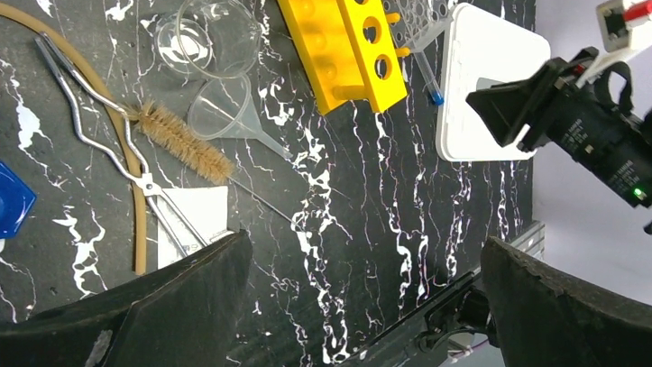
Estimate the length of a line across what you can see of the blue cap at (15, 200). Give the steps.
Real span: about 4.1 cm
Edges: (15, 174), (15, 235)
Span in the image = 235 - 174 = 61 px
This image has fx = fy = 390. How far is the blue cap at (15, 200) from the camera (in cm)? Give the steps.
Distance = focal length * real span / span in the image = 390 * 4.1 / 61 = 26.2 cm
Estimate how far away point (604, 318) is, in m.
0.071
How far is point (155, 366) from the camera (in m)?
0.084
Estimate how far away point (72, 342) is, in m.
0.061
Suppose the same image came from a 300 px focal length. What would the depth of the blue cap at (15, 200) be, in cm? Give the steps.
Distance = focal length * real span / span in the image = 300 * 4.1 / 61 = 20.2 cm
